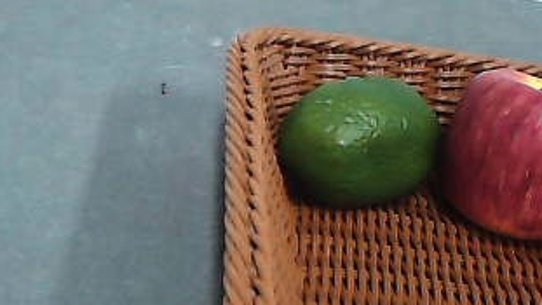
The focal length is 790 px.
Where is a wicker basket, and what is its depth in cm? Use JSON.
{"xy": [312, 272], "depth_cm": 32.1}
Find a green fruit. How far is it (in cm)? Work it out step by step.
Location: (359, 138)
Edges: (279, 141), (436, 141)
Span in the image = 436 - 279 = 157 px
Physical span ≈ 7.0 cm
Distance = focal length × physical span / span in the image = 790 × 7.0 / 157 = 35.2 cm
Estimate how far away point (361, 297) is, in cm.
31.4
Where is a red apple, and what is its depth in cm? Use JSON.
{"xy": [528, 152], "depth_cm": 32.7}
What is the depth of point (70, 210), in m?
0.354
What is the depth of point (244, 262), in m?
0.235
